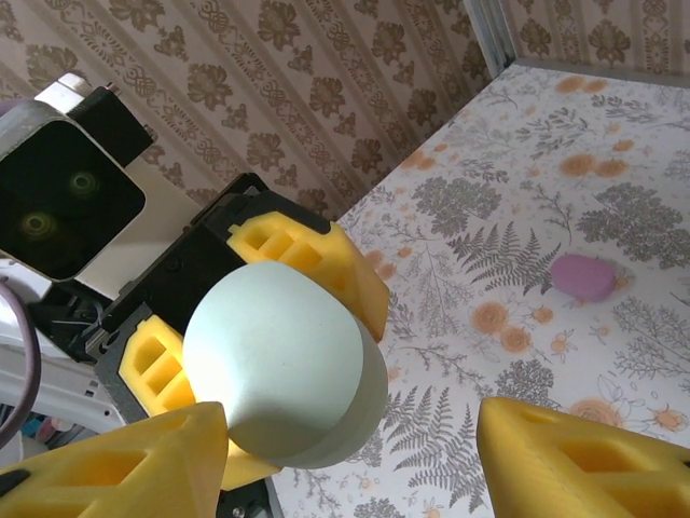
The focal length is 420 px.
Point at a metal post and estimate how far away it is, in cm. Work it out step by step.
Pixel: (486, 31)
Endpoints: (477, 39), (508, 28)
Span in the image = sqrt((508 - 477)^2 + (39 - 28)^2) = 33 px
Physical span ≈ 5.7 cm
Depth = focal length * physical span / span in the image = 420 * 5.7 / 33 = 72.5 cm
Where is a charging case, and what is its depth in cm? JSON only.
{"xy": [285, 368], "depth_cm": 9.5}
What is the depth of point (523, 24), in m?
0.731
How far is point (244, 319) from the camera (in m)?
0.106
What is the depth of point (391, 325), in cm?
54.8
